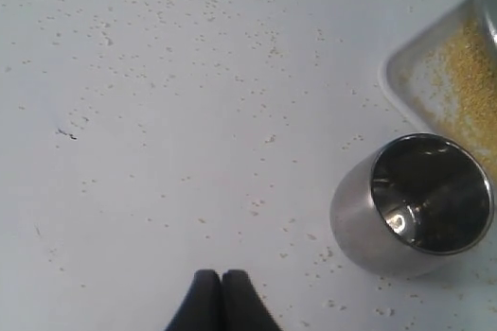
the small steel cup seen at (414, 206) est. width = 3.7 inches
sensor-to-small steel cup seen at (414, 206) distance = 12.2 inches
